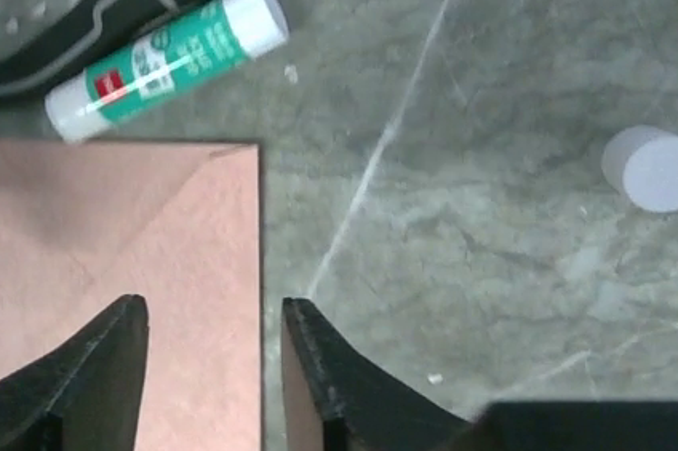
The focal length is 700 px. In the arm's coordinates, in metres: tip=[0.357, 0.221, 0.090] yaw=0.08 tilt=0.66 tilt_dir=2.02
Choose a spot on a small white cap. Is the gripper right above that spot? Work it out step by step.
Small white cap: pixel (654, 167)
Going straight down, the gripper lands at: (292, 219)
Error right in the picture ≈ 0.097 m
Error up in the picture ≈ 0.024 m
Picture right, in the arm's axes = (cos(yaw), sin(yaw)) = (cos(0.08), sin(0.08)) = (0.997, 0.080)
Picture up, in the arm's axes = (-sin(yaw), cos(yaw)) = (-0.080, 0.997)
Move = error right × picture right + error up × picture up = 0.097 × (0.997, 0.080) + 0.024 × (-0.080, 0.997) = (0.095, 0.032) m
New position = tip + move = (0.357, 0.221) + (0.095, 0.032) = (0.452, 0.253) m
Length of the move = √(0.095² + 0.032²) = 0.100 m
Lined up (within 0.02 m)? 0.100 ≥ 0.02, so no
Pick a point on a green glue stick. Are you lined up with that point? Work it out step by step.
Green glue stick: pixel (231, 31)
Going straight down, the gripper lands at: (292, 219)
Error right in the picture ≈ -0.013 m
Error up in the picture ≈ 0.058 m
Picture right, in the arm's axes = (cos(yaw), sin(yaw)) = (cos(0.08), sin(0.08)) = (0.997, 0.080)
Picture up, in the arm's axes = (-sin(yaw), cos(yaw)) = (-0.080, 0.997)
Move = error right × picture right + error up × picture up = -0.013 × (0.997, 0.080) + 0.058 × (-0.080, 0.997) = (-0.018, 0.057) m
New position = tip + move = (0.357, 0.221) + (-0.018, 0.057) = (0.339, 0.278) m
Length of the move = √((-0.018)² + 0.057²) = 0.060 m
Lined up (within 0.02 m)? 0.060 ≥ 0.02, so no
